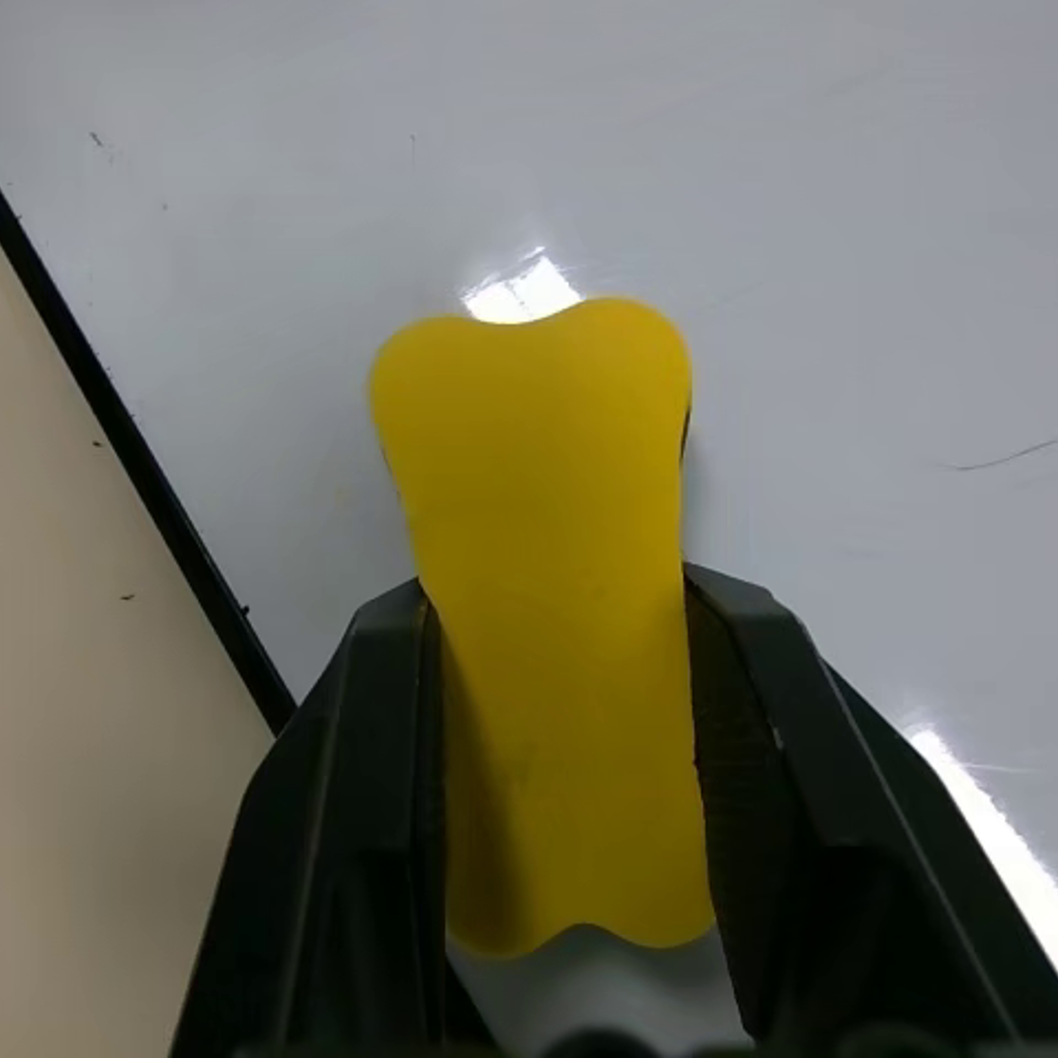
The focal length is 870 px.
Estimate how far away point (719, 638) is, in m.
0.082
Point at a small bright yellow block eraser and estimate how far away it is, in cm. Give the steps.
Position in the image: (532, 435)
Edges: (526, 325), (566, 927)
Span in pixels = √((566 − 526)² + (927 − 325)²) = 603 px
Real span ≈ 6.4 cm
Depth = focal length × real span / span in pixels = 870 × 6.4 / 603 = 9.2 cm
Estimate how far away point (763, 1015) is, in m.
0.073
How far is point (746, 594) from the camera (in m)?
0.090
